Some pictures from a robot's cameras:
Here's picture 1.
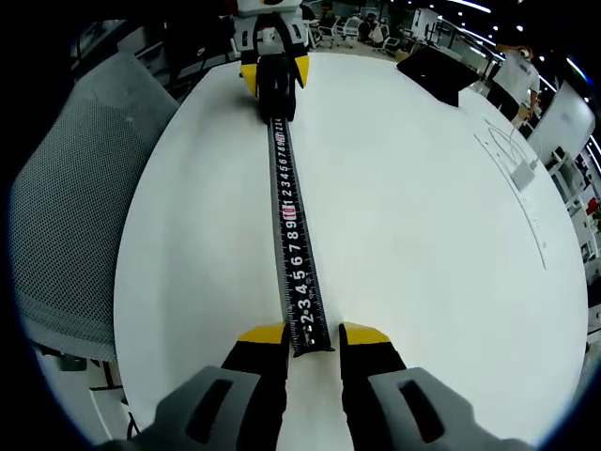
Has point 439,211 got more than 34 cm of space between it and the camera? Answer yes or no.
No

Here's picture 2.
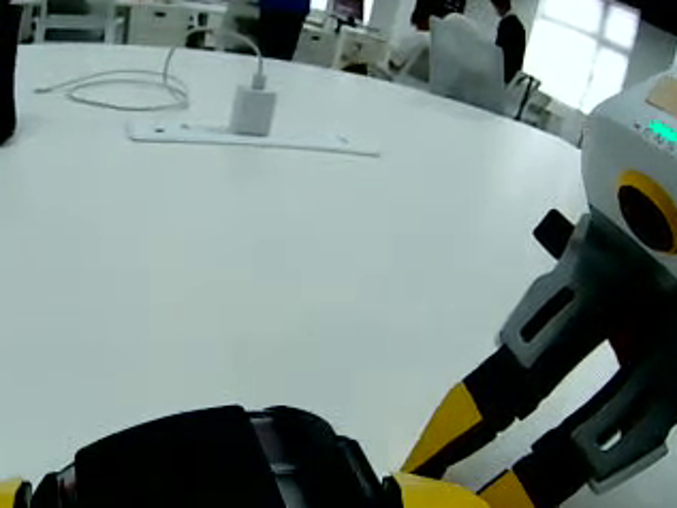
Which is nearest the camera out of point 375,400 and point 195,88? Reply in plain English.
point 375,400

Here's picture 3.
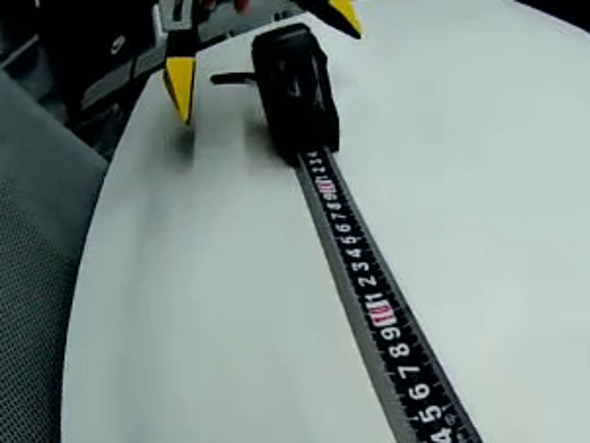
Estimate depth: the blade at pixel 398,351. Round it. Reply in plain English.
Maybe 15 cm.

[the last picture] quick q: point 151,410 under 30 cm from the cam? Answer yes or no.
Yes

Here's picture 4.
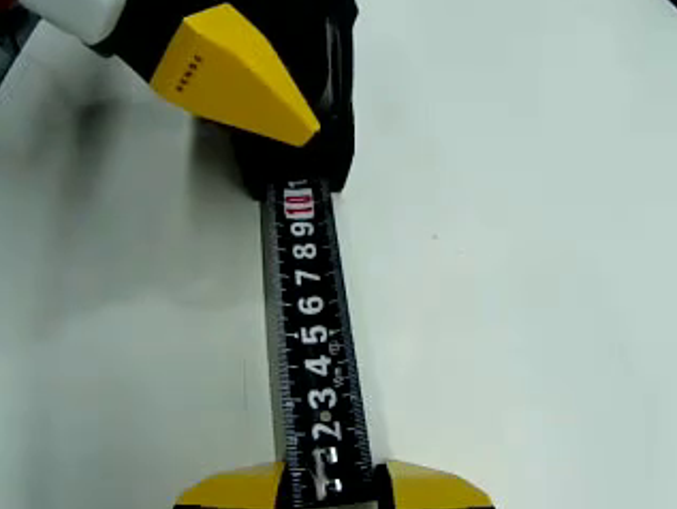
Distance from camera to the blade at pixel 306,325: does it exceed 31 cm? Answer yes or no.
No

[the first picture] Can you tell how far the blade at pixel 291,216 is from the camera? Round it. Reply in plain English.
15 cm or so.

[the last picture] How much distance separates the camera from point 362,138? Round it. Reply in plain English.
It's 19 cm away.

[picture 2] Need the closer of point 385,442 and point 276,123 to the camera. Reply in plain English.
Point 385,442, it seems.

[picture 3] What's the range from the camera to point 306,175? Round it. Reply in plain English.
Maybe 27 cm.

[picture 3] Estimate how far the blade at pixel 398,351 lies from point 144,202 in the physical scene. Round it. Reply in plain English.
approx 25 cm

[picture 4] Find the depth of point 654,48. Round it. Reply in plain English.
Approximately 25 cm.

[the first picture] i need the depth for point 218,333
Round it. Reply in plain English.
It's 12 cm away.

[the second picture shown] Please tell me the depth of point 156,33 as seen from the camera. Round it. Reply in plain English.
That's 286 cm.

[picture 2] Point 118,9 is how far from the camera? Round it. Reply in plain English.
Point 118,9 sits about 269 cm away.

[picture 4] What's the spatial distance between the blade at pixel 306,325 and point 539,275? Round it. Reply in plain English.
Around 9 cm, point to point.

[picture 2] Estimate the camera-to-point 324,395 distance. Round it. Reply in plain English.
Depth: 21 cm.

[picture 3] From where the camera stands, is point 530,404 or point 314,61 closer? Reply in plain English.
Closer: point 530,404

